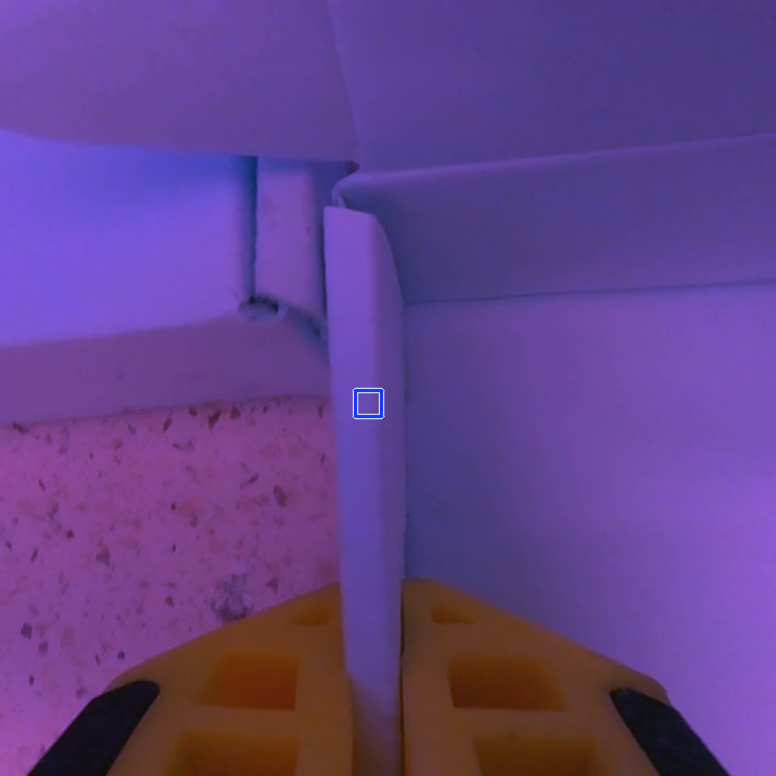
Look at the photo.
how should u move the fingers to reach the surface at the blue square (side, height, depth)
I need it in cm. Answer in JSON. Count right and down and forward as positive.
{"right_cm": -0.2, "down_cm": -3.9, "forward_cm": -0.5}
